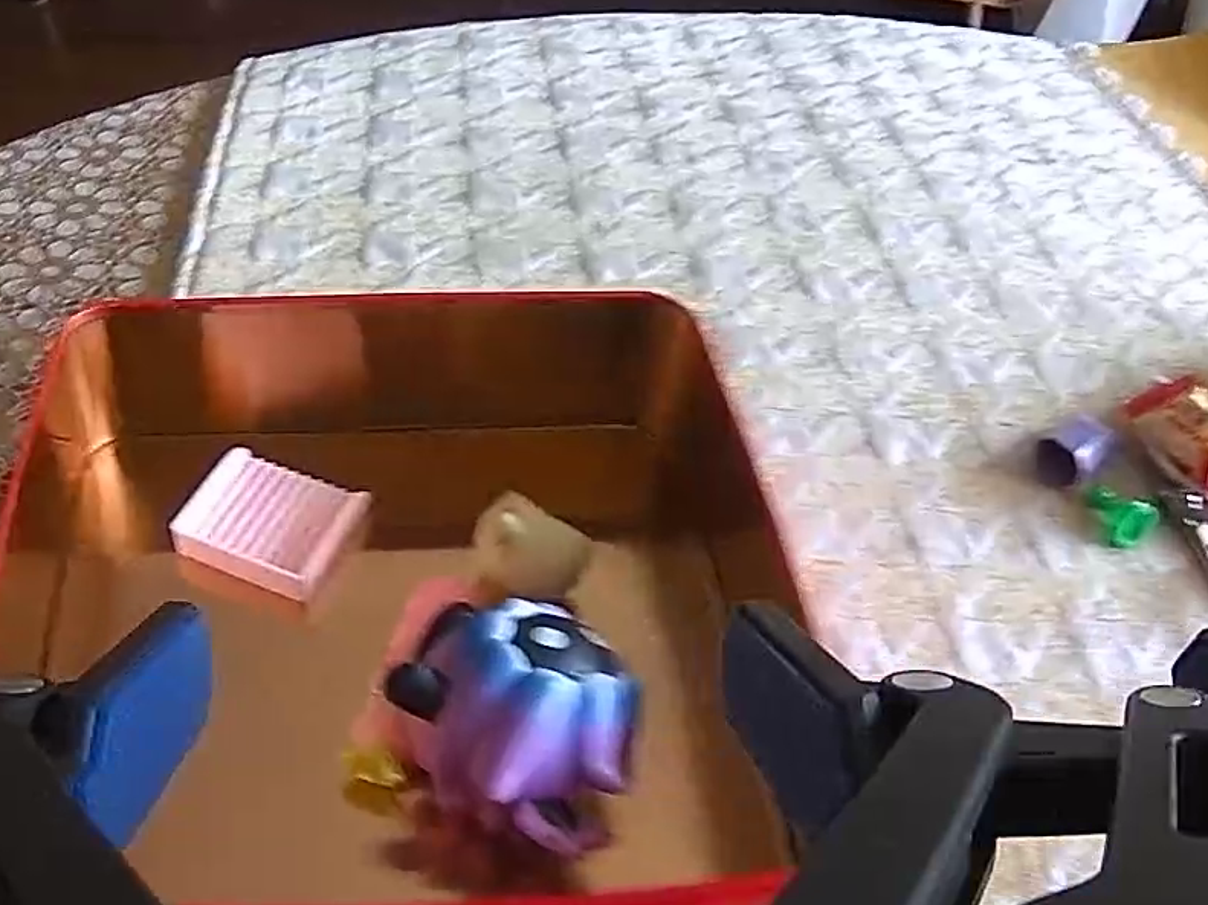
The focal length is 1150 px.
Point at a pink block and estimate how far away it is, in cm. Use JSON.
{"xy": [269, 525], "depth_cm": 31.6}
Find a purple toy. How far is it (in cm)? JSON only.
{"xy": [535, 707], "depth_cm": 22.8}
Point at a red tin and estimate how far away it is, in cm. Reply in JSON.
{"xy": [92, 339], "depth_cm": 31.2}
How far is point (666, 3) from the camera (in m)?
1.749
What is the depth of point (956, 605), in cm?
31.9
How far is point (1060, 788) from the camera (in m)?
0.082
